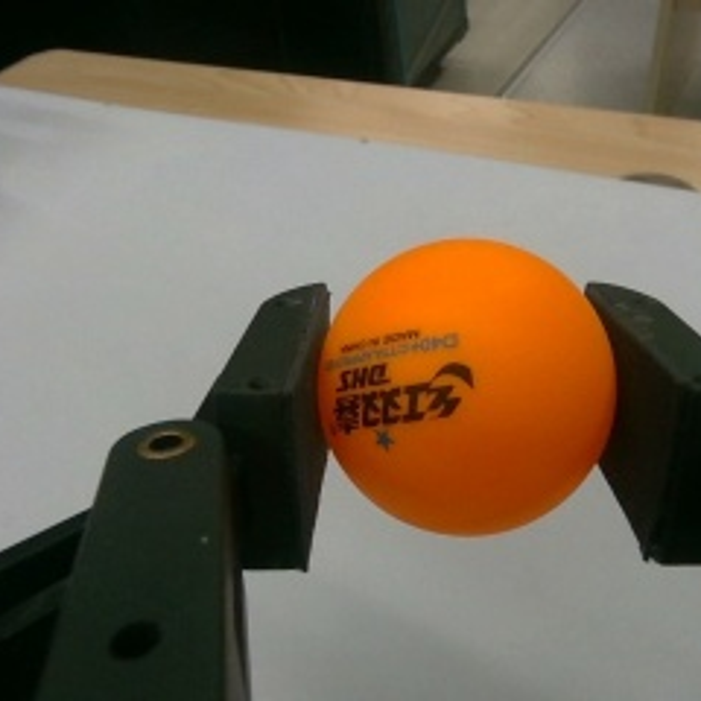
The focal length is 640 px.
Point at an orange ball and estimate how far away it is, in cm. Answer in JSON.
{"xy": [468, 378], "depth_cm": 7.6}
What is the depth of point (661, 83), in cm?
146.9
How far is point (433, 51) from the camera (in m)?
1.799
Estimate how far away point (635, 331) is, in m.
0.085
